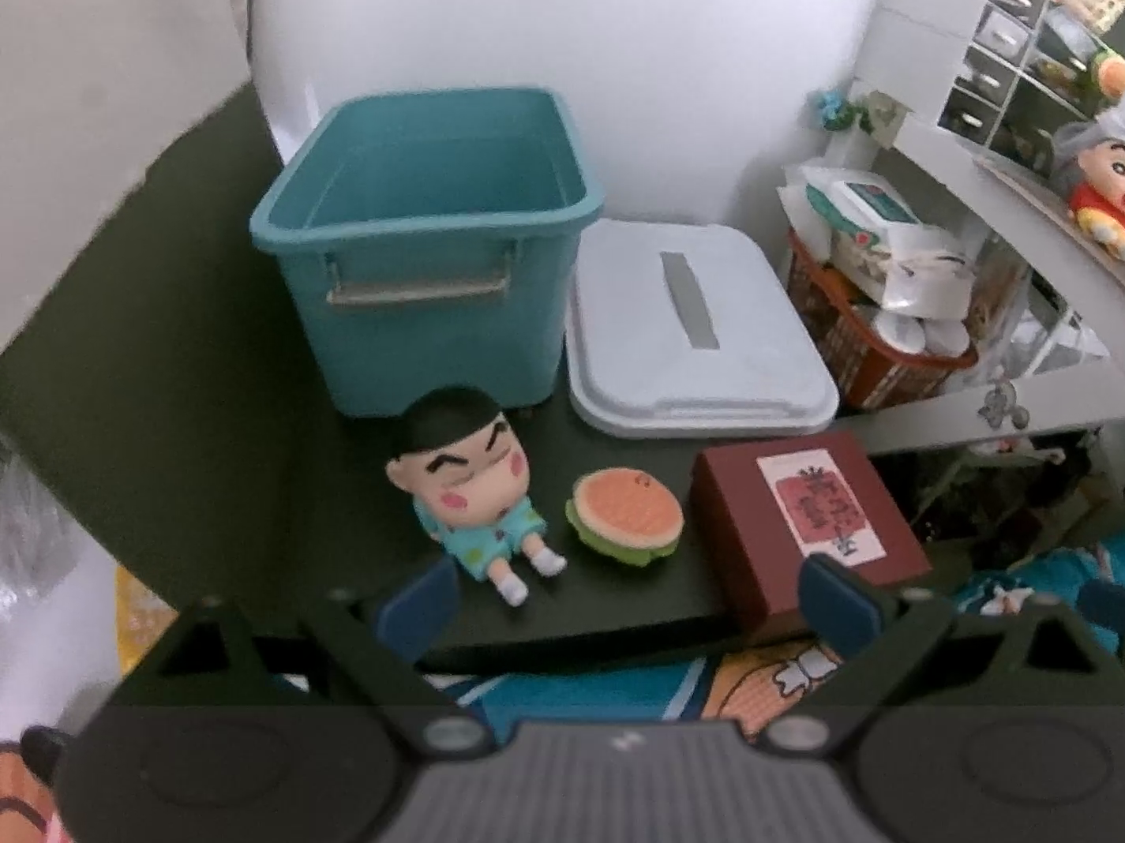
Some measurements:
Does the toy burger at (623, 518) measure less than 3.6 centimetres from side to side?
nope
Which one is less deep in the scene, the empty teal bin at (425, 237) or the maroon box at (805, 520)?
the empty teal bin
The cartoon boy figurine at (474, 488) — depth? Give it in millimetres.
268 millimetres
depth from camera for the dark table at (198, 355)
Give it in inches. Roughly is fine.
11 inches
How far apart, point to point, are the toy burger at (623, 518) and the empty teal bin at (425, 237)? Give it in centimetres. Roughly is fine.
18 centimetres
